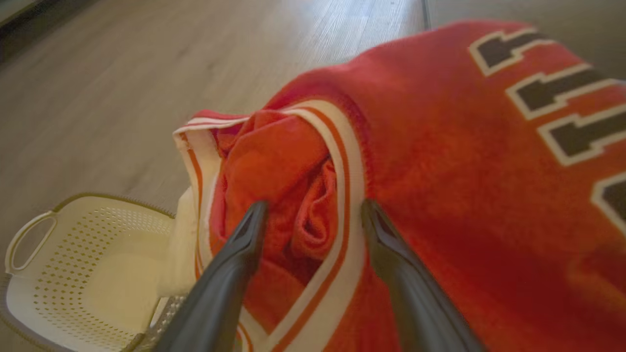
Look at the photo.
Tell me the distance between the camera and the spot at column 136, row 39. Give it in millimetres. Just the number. 1005
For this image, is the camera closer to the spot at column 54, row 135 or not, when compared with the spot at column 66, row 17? Yes.
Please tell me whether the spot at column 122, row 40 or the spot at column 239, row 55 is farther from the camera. spot at column 122, row 40
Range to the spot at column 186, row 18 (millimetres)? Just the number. 1040
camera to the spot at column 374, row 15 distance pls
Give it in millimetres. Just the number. 905
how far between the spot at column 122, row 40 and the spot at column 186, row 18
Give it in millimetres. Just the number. 292
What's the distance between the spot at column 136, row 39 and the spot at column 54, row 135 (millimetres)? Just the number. 518
